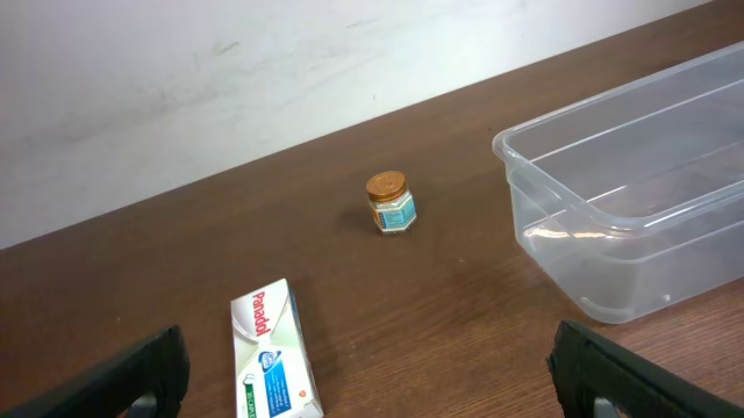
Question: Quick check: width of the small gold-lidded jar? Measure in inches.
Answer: 1.6

